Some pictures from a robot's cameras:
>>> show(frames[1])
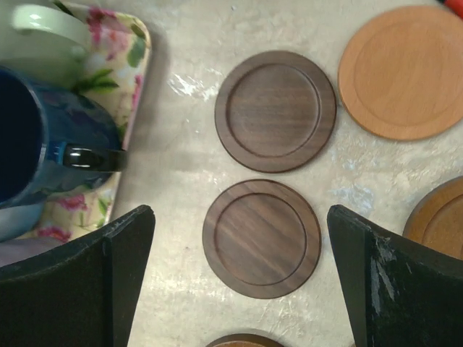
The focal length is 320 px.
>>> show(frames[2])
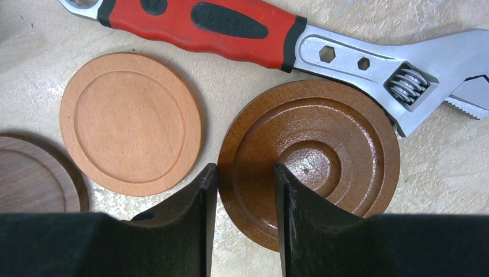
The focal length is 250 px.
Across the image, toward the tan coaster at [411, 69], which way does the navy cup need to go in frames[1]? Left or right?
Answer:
Right.
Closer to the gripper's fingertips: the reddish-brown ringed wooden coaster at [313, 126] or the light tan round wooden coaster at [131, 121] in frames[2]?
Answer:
The reddish-brown ringed wooden coaster.
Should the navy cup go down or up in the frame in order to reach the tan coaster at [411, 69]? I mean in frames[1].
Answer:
Up.
